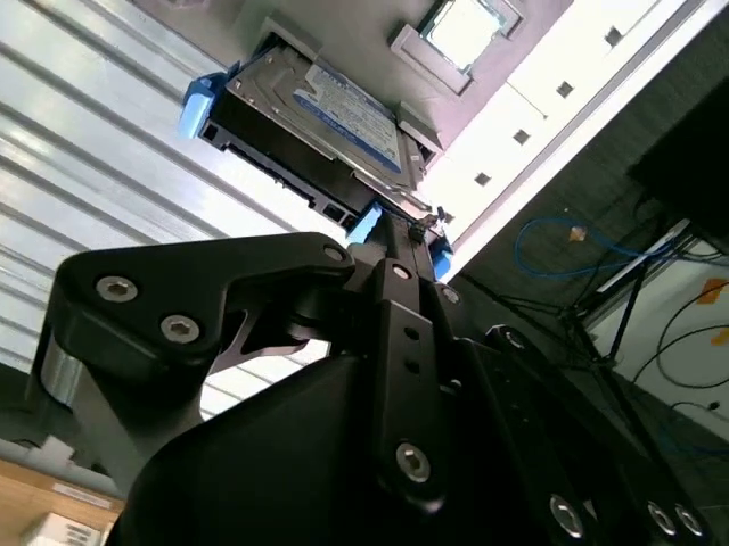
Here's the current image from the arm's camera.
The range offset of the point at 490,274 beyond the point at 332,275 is one thousand two hundred thirty-four millimetres.
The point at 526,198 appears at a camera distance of three hundred forty-two millimetres.
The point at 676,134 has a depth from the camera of one thousand ninety millimetres.
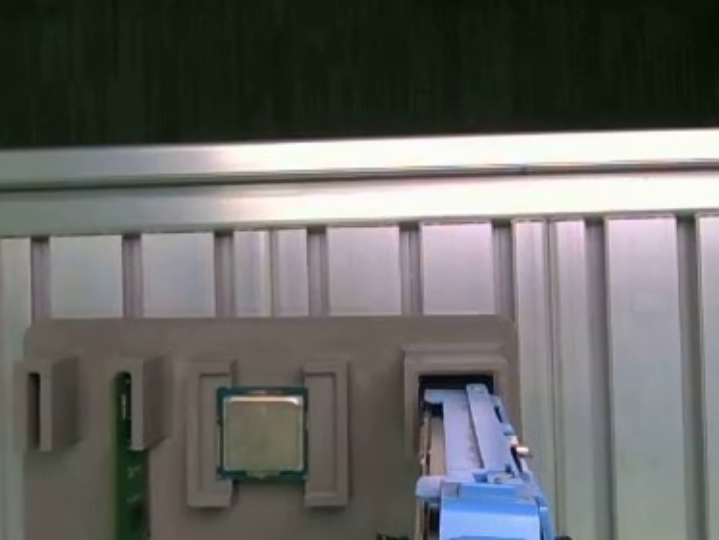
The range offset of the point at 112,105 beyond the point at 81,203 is eight hundred twenty-nine millimetres.
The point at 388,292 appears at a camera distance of three hundred twenty-six millimetres.
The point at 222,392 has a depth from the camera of three hundred sixteen millimetres.
